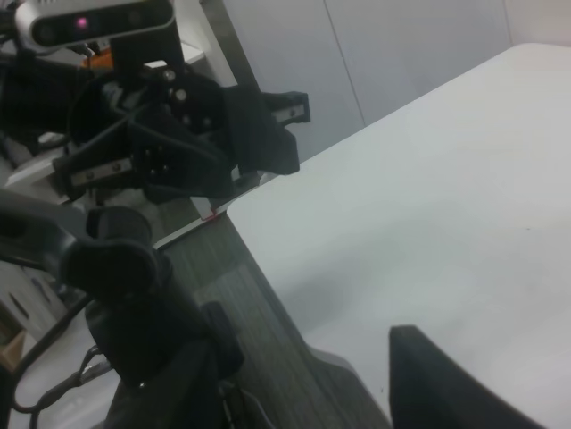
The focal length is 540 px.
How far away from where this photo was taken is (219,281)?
2058 mm

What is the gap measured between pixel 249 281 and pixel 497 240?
1498 millimetres

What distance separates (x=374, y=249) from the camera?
605 mm

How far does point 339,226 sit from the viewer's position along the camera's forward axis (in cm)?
67.0

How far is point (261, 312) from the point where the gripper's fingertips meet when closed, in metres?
1.717

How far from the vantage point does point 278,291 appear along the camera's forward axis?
0.604 m

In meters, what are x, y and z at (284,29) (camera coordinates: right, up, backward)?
(-0.010, 0.524, -1.547)

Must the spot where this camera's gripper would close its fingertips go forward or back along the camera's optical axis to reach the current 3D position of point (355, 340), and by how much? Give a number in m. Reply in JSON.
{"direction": "forward", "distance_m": 0.382}

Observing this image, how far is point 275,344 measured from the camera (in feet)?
5.430

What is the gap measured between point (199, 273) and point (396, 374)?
2.093 m

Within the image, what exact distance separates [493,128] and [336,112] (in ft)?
2.778

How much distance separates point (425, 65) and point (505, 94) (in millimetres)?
407

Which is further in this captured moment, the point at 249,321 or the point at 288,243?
the point at 249,321

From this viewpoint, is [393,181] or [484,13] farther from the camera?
[484,13]

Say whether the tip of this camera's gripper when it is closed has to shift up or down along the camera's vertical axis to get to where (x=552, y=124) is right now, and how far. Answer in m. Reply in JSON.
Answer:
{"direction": "up", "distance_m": 0.144}

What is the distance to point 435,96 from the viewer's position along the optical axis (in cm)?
89.2

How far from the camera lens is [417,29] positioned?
1152 millimetres

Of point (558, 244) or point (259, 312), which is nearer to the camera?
point (558, 244)

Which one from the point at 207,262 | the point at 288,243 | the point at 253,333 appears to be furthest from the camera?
the point at 207,262

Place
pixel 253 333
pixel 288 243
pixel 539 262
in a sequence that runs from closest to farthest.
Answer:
pixel 539 262
pixel 288 243
pixel 253 333

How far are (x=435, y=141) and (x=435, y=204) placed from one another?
0.529ft

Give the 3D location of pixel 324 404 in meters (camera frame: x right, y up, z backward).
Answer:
(0.094, -0.484, -1.402)

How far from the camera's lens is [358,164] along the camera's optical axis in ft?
2.598

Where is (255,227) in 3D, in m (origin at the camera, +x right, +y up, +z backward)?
(-0.044, -0.017, -0.742)

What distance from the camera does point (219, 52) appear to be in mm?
1853

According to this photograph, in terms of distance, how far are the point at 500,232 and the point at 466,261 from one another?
52mm

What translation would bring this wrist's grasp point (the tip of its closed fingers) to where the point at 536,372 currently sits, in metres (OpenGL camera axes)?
(0.183, -0.087, -0.288)
